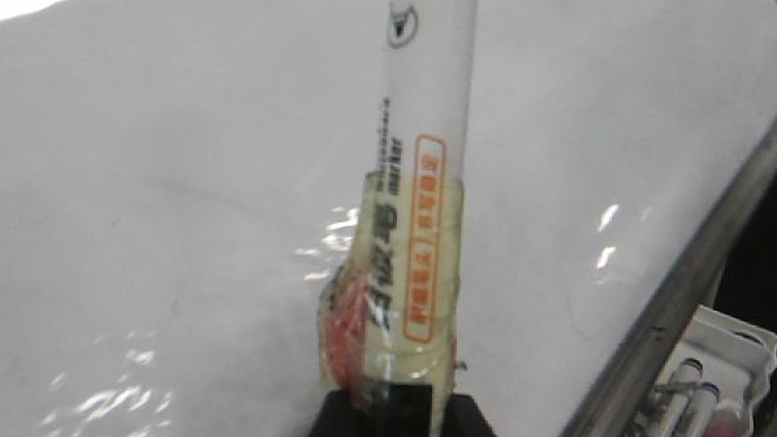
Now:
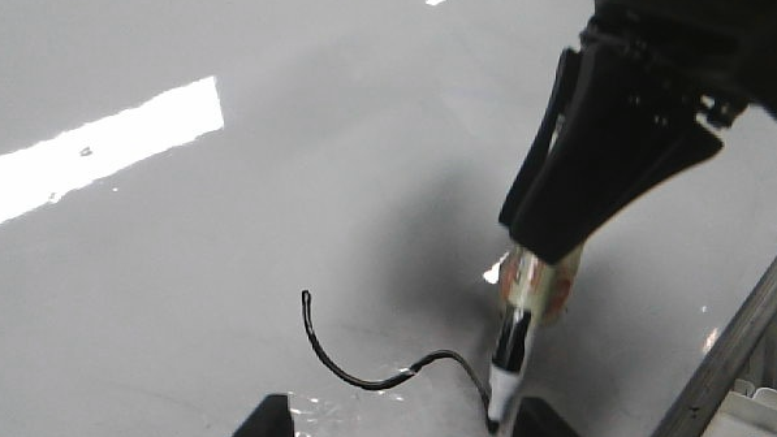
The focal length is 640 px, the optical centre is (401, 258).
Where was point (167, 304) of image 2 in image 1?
out of view
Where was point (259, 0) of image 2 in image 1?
out of view
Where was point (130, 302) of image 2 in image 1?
out of view
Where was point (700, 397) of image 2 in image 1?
[667, 314]
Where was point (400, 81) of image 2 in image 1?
out of view
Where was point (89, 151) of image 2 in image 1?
out of view
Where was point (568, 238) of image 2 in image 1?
moved
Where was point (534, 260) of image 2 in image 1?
moved
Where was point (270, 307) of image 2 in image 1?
[20, 139]
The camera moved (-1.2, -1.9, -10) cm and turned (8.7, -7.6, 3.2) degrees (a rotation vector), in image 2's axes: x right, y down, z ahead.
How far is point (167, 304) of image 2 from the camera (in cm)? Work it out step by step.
In image 1: out of view, so can't triangulate
Estimated depth ≈ 23.5 cm
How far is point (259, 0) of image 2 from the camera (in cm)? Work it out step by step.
In image 1: out of view, so can't triangulate
Estimated depth ≈ 31.1 cm
